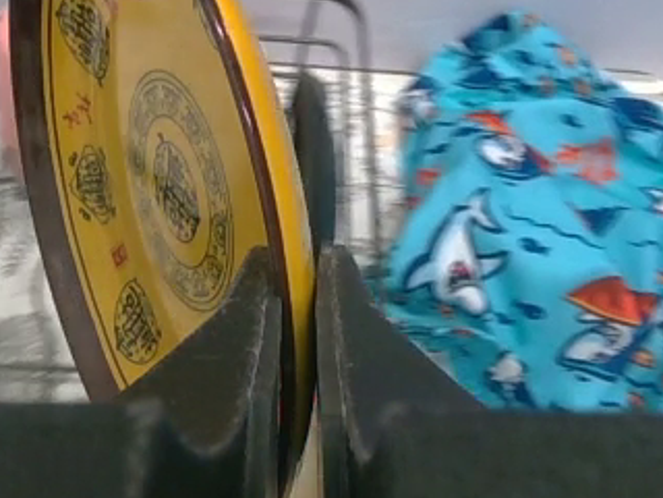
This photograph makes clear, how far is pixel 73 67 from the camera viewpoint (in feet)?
0.670

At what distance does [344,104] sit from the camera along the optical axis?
545mm

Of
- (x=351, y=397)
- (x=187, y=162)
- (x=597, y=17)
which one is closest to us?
(x=351, y=397)

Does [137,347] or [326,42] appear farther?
[326,42]

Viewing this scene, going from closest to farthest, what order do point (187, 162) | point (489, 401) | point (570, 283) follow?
point (187, 162) < point (489, 401) < point (570, 283)

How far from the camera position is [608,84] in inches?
21.90

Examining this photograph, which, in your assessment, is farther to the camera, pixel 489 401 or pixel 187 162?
pixel 489 401

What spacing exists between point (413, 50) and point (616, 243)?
0.650ft

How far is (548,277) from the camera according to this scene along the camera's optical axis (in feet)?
1.494

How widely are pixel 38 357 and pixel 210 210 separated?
0.311 meters

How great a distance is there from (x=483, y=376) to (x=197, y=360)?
1.167 ft

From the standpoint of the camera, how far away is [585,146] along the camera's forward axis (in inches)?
21.27

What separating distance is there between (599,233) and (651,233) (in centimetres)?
3.1

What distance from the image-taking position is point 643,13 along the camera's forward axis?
1.805 ft

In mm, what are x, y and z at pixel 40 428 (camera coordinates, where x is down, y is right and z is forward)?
(7, -12, 34)

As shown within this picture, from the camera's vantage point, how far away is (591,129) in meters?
0.537

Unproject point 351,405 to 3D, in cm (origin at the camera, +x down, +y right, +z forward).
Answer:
(1.5, 0.2, 7.9)

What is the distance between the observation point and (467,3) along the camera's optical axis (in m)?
0.537

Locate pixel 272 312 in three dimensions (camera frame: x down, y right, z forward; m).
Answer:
(0.008, -0.008, 0.109)

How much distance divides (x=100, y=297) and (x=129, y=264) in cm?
1.6

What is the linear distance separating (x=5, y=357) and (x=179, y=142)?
1.027ft

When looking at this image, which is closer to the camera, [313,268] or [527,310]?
[313,268]

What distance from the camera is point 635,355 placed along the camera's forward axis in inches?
17.49
